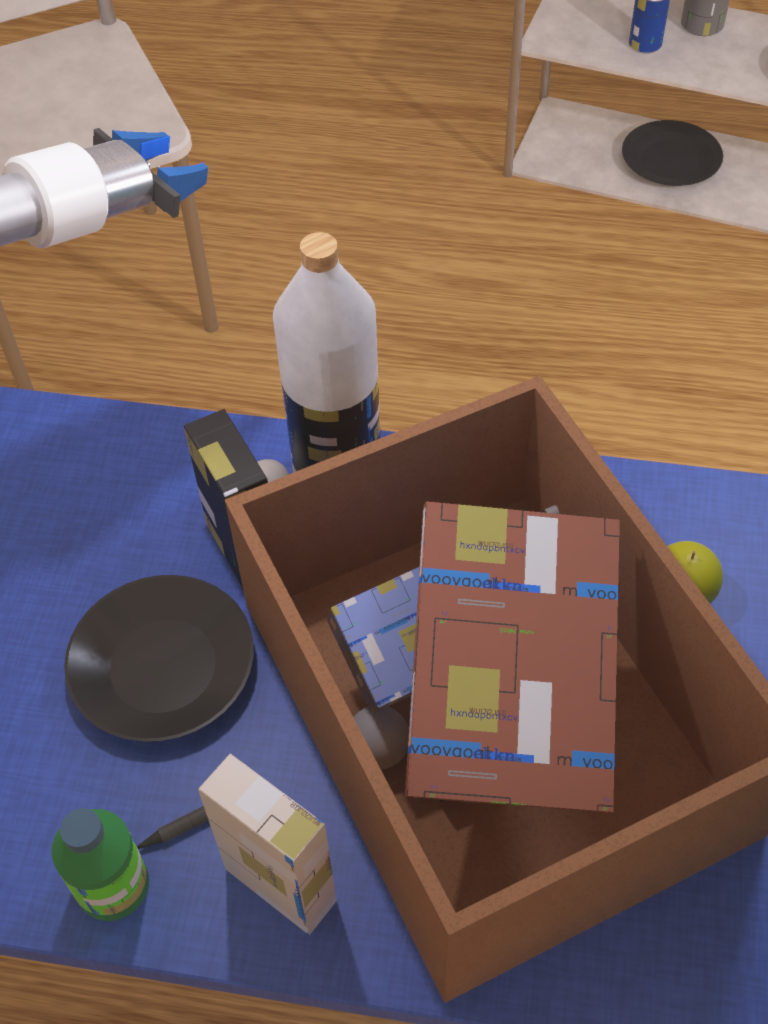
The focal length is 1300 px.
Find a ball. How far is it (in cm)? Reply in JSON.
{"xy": [384, 735], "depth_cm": 107.3}
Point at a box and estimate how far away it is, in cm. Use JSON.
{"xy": [270, 843], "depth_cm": 90.6}
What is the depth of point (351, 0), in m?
3.210
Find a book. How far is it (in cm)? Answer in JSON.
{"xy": [515, 659], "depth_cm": 99.8}
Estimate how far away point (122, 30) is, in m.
2.391
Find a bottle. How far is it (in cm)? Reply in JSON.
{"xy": [326, 357], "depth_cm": 108.7}
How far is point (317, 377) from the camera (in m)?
1.108
